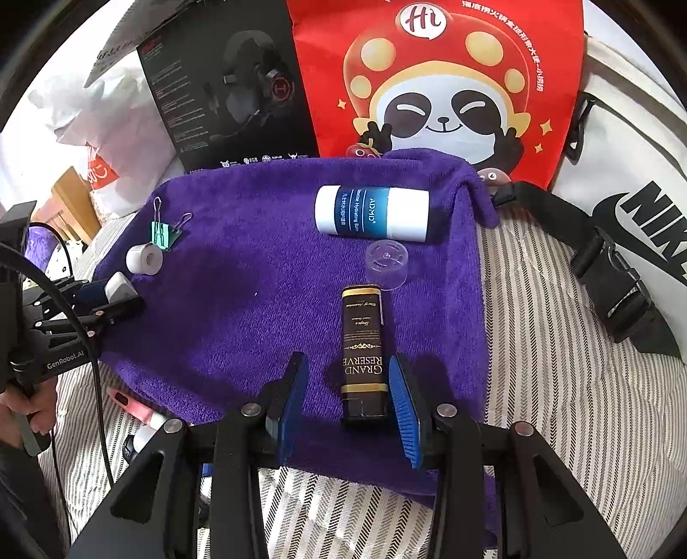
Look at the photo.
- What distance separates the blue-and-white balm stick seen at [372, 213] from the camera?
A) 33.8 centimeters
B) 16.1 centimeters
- B
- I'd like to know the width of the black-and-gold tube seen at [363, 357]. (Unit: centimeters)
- 2.0 centimeters
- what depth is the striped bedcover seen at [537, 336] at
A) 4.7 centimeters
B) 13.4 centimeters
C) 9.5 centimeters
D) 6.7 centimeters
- B
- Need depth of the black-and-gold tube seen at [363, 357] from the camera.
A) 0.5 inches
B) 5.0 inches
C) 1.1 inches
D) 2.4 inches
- B
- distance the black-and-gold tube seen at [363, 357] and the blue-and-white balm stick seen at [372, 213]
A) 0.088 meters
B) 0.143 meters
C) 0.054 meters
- A
